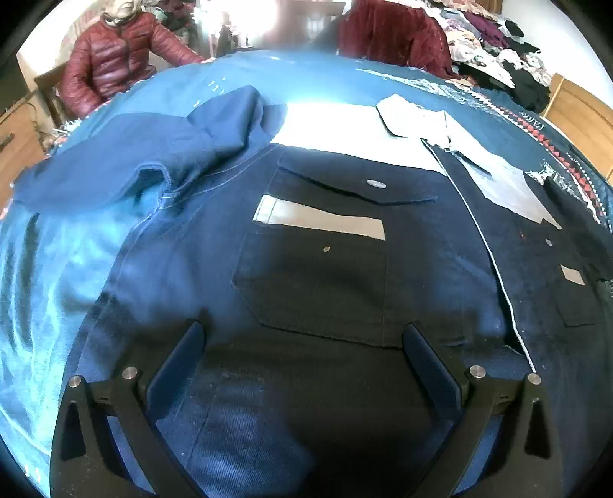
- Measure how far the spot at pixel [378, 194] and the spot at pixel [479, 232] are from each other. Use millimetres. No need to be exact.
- Straight-line distance, the spot at pixel [378, 194] to the spot at pixel [479, 232]: 95 mm.
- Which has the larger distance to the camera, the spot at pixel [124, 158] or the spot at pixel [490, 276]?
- For the spot at pixel [124, 158] versus the spot at pixel [490, 276], the deeper object is the spot at pixel [124, 158].
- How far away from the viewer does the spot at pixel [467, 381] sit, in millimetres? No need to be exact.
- The spot at pixel [467, 381] has a depth from the camera of 56 mm.
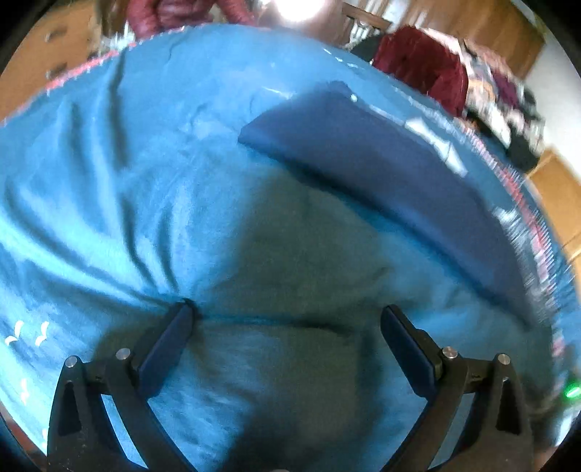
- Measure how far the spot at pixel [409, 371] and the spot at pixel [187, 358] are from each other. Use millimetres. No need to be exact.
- Straight-line distance, the spot at pixel [409, 371] to the spot at pixel [187, 358]: 102 mm.
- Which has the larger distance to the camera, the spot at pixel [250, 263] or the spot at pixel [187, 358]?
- For the spot at pixel [250, 263] versus the spot at pixel [187, 358], the deeper object is the spot at pixel [250, 263].
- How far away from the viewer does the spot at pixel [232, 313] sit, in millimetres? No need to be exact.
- The spot at pixel [232, 313] has a depth from the camera of 103 mm.
